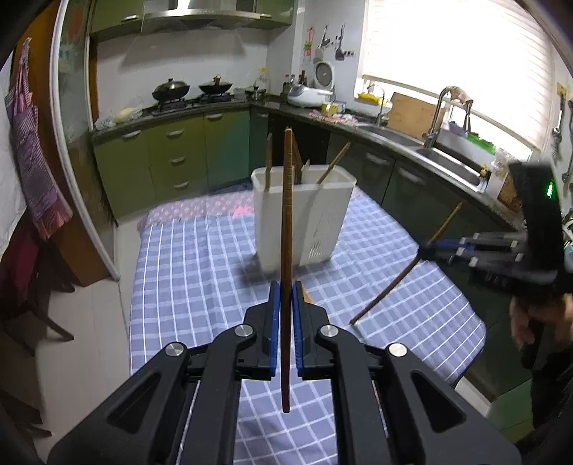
The point at (126, 113) vs the blue checked tablecloth at pixel (201, 257): is the first one farther from the camera?
(a) Yes
(b) No
(a) Yes
The white utensil holder at pixel (304, 211) vs the sink counter at pixel (448, 157): is the first one farther from the camera?
(a) No
(b) Yes
(a) No
The point at (104, 167) vs the long brown chopstick at pixel (287, 229): is the first one farther from the camera?
(a) No
(b) Yes
(b) Yes
The point at (134, 314) vs the point at (367, 148): is the first one farther from the camera?
(a) No
(b) Yes
(a) No
